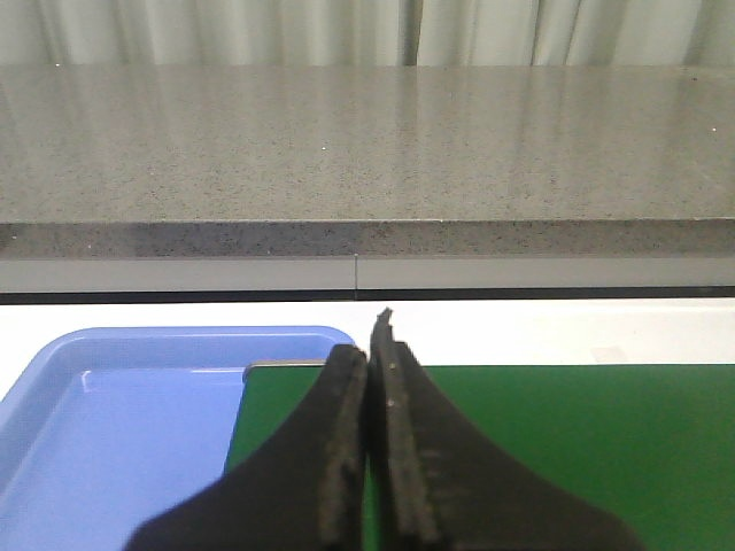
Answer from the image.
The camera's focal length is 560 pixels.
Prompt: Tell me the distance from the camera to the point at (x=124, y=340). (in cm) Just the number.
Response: 47.8

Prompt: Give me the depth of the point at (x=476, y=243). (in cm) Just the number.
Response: 54.9

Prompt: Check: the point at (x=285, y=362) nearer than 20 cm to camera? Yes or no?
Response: No.

